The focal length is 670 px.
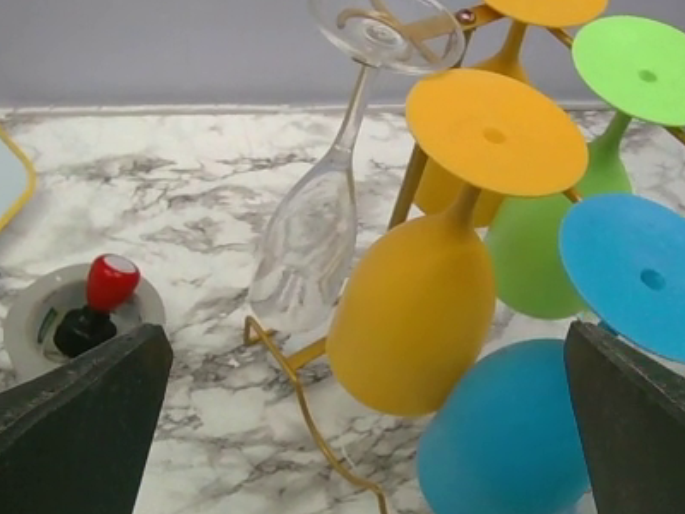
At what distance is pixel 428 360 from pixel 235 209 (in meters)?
0.377

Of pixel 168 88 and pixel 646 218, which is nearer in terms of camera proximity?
pixel 646 218

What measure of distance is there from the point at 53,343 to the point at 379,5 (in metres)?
0.363

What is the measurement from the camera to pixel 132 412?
132mm

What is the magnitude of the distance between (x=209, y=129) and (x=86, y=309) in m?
0.275

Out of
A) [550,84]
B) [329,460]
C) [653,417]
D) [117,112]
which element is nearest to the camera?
[653,417]

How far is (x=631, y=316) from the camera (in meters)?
0.213

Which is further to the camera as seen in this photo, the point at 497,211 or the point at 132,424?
the point at 497,211

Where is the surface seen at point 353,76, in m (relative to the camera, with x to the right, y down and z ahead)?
(0.014, -0.207, 0.768)

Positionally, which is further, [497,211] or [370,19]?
[497,211]

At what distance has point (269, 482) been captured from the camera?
499 mm

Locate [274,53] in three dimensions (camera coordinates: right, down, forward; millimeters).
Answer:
(-71, -216, 720)

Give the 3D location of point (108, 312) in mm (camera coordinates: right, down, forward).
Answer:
(-174, 42, 518)

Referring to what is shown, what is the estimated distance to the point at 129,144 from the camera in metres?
0.687

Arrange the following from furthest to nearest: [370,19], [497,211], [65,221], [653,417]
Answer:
1. [65,221]
2. [497,211]
3. [370,19]
4. [653,417]

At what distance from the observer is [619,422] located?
0.372 ft

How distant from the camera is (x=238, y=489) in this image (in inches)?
19.39

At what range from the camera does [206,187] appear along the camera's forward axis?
66.8 centimetres

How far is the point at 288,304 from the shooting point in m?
0.412

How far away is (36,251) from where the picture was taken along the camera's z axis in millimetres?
590

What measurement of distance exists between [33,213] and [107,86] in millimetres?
166

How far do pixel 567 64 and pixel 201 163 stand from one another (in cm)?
47.9

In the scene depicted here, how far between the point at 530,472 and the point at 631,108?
0.163 metres
